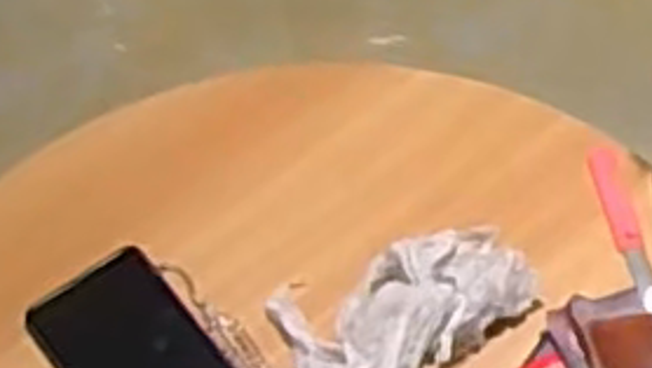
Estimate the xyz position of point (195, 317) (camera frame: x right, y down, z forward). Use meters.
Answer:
(-0.074, 0.077, 0.774)

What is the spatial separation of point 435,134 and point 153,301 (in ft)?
0.668

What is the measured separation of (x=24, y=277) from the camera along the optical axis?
0.791m

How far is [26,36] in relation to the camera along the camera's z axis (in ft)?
5.716

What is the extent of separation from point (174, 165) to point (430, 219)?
0.554ft

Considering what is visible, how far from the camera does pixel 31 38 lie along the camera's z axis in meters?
1.744

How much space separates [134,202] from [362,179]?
0.460 ft

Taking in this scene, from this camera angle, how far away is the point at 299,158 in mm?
855

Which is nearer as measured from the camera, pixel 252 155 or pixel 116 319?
pixel 116 319

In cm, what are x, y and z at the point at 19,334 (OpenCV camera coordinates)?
(-17.2, 8.6, 77.9)

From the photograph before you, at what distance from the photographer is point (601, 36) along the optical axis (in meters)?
1.503

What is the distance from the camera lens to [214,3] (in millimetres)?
1797

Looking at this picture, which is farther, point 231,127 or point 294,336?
point 231,127

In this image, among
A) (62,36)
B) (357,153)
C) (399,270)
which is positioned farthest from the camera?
(62,36)

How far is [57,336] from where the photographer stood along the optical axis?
0.777 metres

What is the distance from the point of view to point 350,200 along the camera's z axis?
0.830 meters

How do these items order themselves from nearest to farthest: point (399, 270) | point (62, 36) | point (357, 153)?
point (399, 270)
point (357, 153)
point (62, 36)

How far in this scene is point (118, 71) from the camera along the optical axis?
1761 mm

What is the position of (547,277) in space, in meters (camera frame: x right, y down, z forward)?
(0.132, 0.056, 0.791)

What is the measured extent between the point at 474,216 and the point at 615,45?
2.427ft

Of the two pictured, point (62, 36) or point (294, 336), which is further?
point (62, 36)

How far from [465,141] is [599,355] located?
6.71 inches

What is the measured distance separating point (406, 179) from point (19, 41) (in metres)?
1.020
